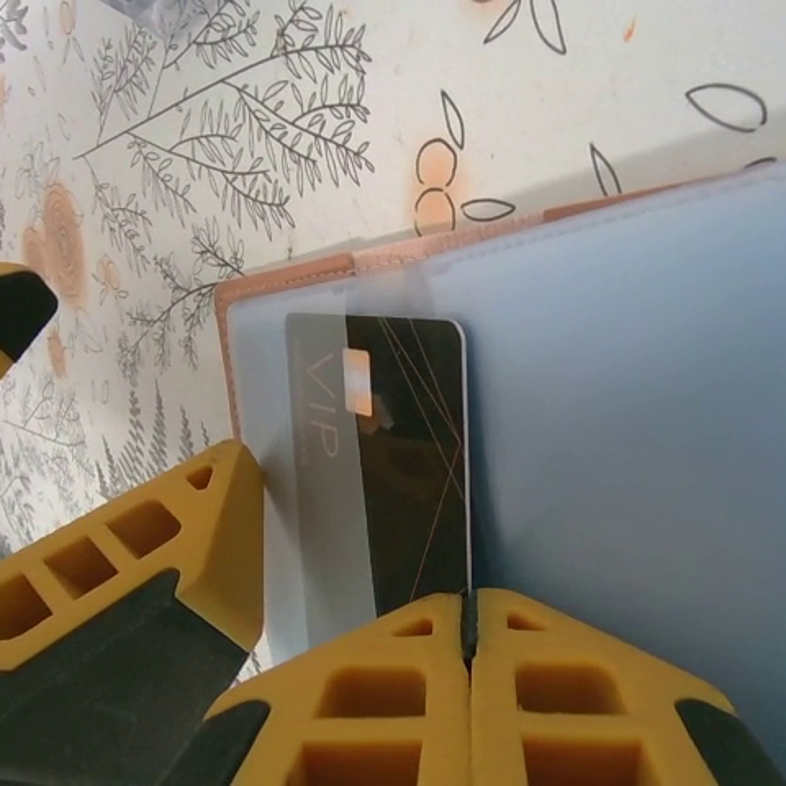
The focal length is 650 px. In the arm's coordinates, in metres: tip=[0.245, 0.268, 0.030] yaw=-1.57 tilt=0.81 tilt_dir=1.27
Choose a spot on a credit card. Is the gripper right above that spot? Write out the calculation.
Credit card: pixel (408, 459)
Going straight down, the gripper lands at: (523, 595)
Offset right in the image ≈ -0.025 m
Offset up in the image ≈ 0.017 m
Image right, in the arm's axes = (cos(yaw), sin(yaw)) = (cos(-1.57), sin(-1.57)) = (0.001, -1.000)
Image up, in the arm's axes = (-sin(yaw), cos(yaw)) = (1.000, 0.001)
Move = offset right * image right + offset up * image up = -0.025 * (0.001, -1.000) + 0.017 * (1.000, 0.001) = (0.017, 0.025) m
New position = tip + move = (0.245, 0.268) + (0.017, 0.025) = (0.262, 0.293) m
Distance to move = sqrt(0.017^2 + 0.025^2) = 0.030 m
Lined up (within 0.02 m)? 0.030 >= 0.02, so no
